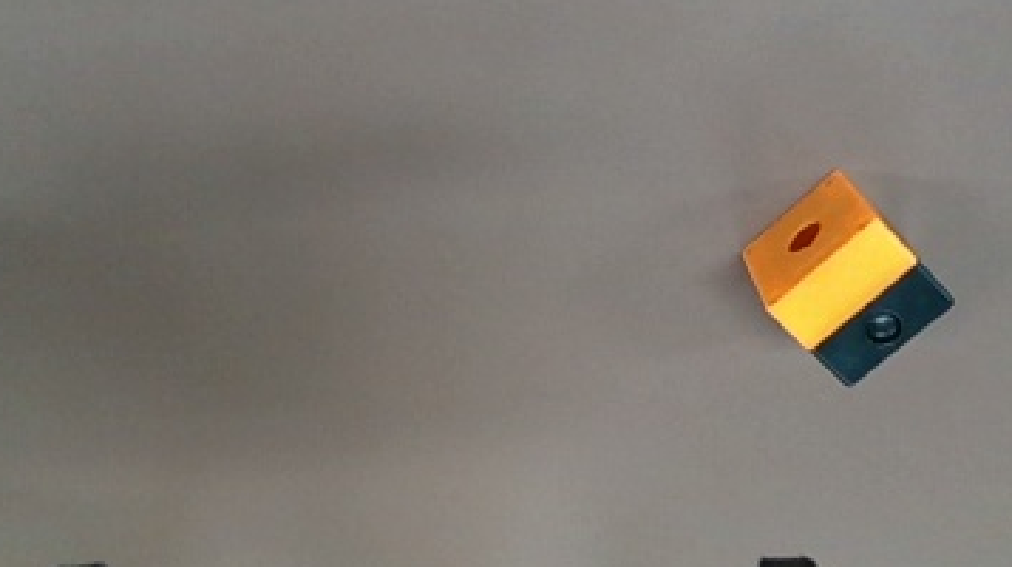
| the orange block distance from lens | 21 inches |
| the orange block width, estimated | 3 inches |
